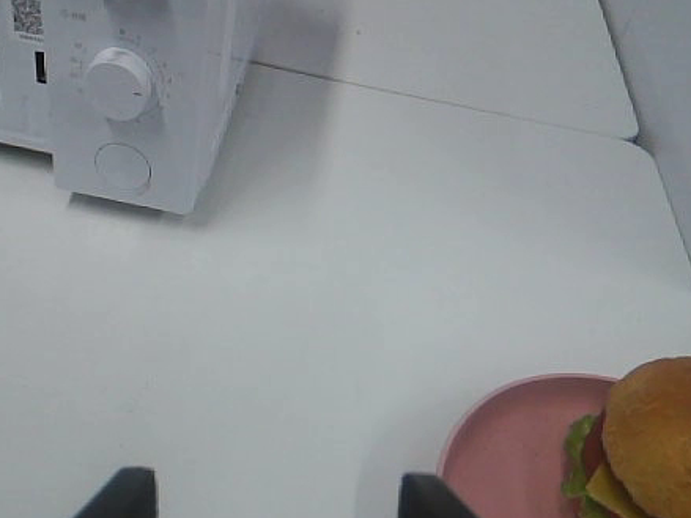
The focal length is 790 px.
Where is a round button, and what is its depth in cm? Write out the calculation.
Pixel: (120, 164)
Edges: (96, 167), (150, 167)
Apparent span = 150 - 96 = 54 px
Real span ≈ 3.5 cm
Distance from the camera = focal length · real span / apparent span = 790 · 3.5 / 54 = 51.2 cm
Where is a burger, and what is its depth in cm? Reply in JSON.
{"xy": [677, 471], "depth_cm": 36.5}
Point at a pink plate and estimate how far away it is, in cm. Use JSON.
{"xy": [501, 460], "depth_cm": 42.6}
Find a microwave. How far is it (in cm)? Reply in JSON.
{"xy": [110, 73], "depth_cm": 43.2}
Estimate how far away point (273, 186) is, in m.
0.571
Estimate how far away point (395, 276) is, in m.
0.518
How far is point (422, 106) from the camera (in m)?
0.658
